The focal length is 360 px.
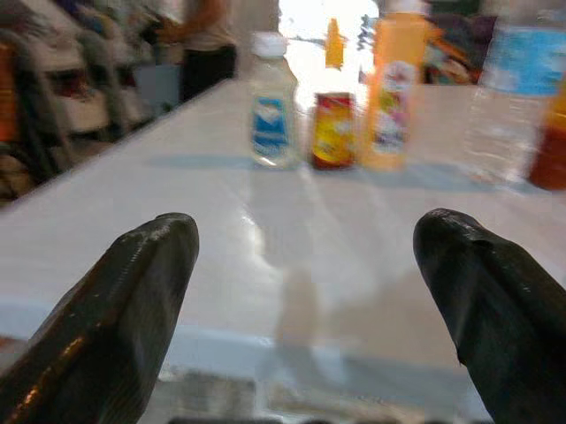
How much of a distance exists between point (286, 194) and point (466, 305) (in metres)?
0.299

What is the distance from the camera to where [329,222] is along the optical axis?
0.326 m

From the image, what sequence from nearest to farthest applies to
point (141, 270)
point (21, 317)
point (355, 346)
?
point (141, 270) → point (355, 346) → point (21, 317)

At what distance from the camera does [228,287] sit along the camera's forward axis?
254 mm

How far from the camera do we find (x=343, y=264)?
27.4 centimetres

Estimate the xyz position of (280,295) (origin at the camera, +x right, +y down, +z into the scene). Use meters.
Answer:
(-0.004, 0.059, 0.247)

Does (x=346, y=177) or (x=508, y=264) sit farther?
(x=346, y=177)

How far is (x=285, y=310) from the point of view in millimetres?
235

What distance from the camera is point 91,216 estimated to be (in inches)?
13.28

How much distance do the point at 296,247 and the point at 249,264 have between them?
4.2 centimetres

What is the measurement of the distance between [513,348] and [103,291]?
73 millimetres

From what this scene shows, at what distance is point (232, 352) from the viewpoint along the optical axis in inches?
9.06

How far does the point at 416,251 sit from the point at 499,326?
0.039 m

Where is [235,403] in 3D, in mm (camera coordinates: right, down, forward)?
(-129, 497, 917)

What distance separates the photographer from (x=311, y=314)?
23.1 cm

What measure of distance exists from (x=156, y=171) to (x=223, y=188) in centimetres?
9.6

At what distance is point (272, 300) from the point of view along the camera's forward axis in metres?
0.243

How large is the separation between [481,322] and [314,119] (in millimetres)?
346

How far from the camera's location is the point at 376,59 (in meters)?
0.369

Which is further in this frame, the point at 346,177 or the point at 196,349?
the point at 346,177

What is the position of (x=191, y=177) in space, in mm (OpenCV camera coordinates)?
(-107, -37, 409)

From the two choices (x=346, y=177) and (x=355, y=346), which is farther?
(x=346, y=177)

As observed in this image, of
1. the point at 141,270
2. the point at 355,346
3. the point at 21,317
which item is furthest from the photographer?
the point at 21,317
